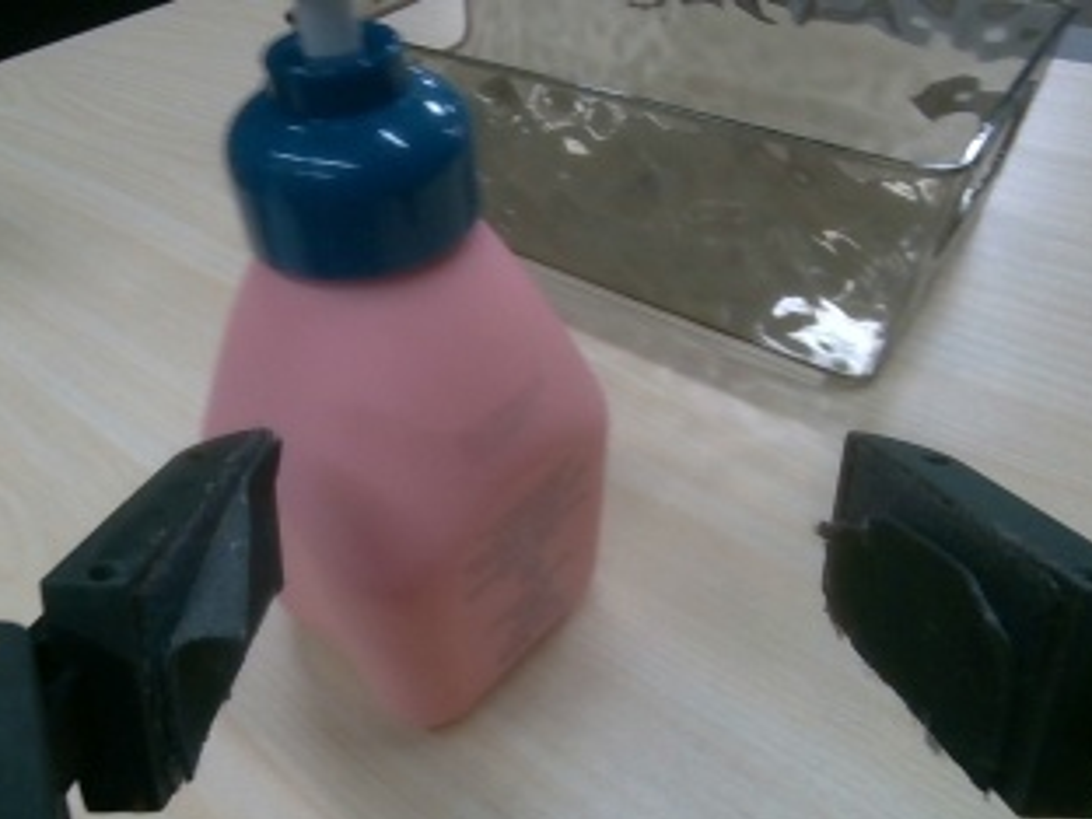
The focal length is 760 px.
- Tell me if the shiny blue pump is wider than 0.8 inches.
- yes
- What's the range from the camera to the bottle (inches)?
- 4.6 inches
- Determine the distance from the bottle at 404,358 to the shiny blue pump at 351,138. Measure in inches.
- 1.3 inches
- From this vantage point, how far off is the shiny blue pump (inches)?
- 4.1 inches
